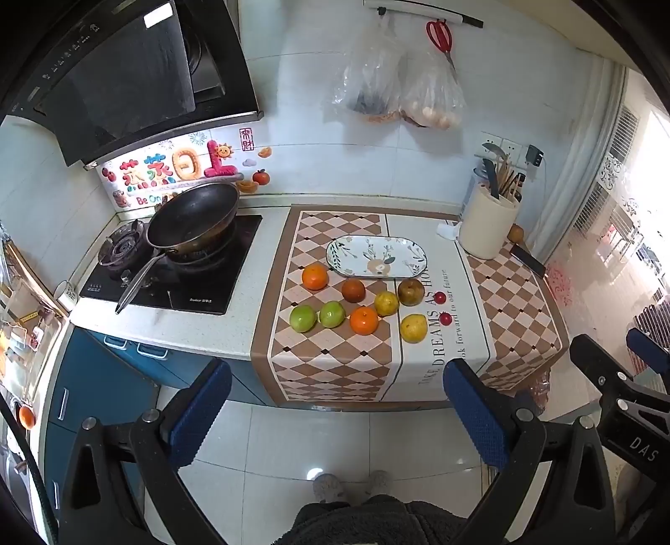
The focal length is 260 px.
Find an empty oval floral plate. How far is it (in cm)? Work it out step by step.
Position in the image: (377, 257)
Endpoints: (325, 255), (427, 260)
Size in the image = √((427 - 325)² + (260 - 255)²) = 102 px
Real size ≈ 28.3 cm
Depth = focal length · real size / size in the image = 260 · 28.3 / 102 = 72.1 cm
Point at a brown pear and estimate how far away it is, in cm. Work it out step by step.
Position in the image: (411, 292)
Endpoints: (411, 278), (411, 306)
Size in the image = 306 - 278 = 28 px
Real size ≈ 6.5 cm
Depth = focal length · real size / size in the image = 260 · 6.5 / 28 = 60.4 cm
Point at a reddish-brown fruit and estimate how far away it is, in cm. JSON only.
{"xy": [353, 291], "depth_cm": 59.7}
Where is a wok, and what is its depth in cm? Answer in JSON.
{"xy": [193, 220], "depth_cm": 72.0}
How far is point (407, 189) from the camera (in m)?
0.81
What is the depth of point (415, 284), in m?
0.59
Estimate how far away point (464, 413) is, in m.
0.08
